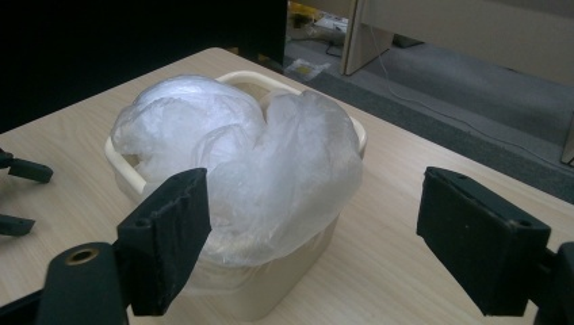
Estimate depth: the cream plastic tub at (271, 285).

around 0.240 m

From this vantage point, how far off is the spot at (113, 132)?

around 0.206 m

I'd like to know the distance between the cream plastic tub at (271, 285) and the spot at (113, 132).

around 0.167 m

